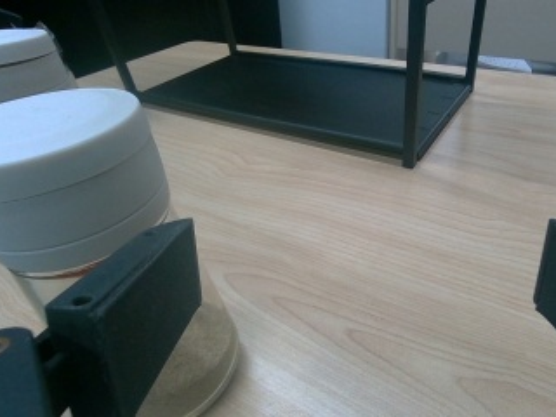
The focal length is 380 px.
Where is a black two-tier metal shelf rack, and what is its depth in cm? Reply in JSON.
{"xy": [377, 108], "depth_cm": 45.7}
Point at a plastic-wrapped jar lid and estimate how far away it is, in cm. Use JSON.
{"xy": [66, 183], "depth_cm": 10.1}
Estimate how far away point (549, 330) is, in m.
0.219
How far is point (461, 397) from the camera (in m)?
0.190
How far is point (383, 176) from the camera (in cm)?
35.9
